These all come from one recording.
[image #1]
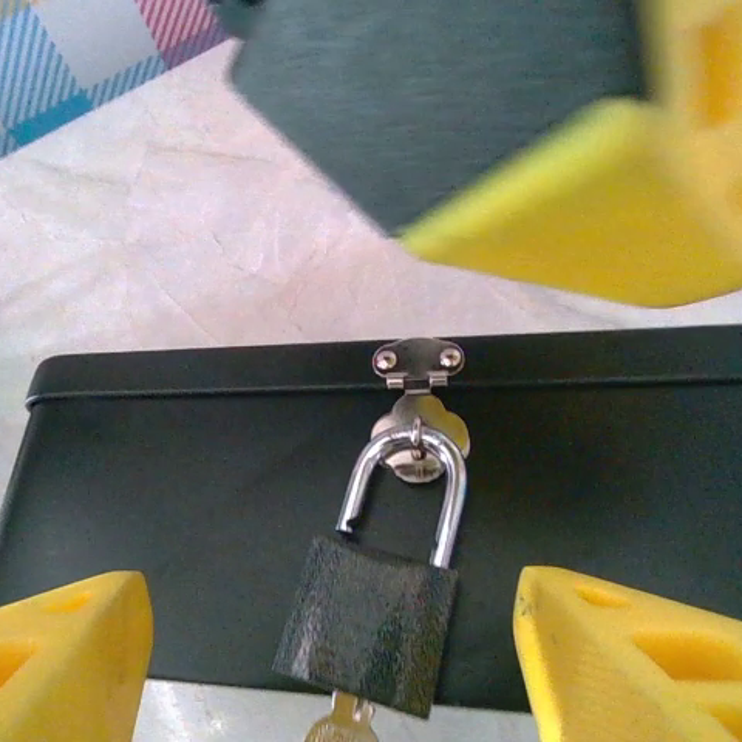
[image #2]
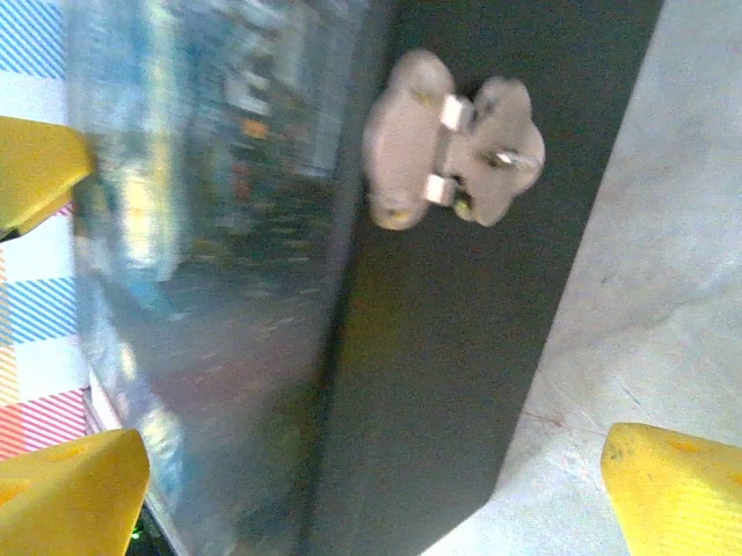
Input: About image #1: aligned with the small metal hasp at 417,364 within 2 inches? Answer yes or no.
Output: yes
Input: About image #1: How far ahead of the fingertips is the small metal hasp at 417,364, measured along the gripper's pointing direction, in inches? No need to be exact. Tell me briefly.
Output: 3 inches along the approach axis.
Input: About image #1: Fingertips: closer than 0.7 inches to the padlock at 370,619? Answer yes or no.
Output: no
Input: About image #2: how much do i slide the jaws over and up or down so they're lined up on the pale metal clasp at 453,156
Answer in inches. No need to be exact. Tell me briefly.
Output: Approximately 0 inches to the right and 2 inches up.
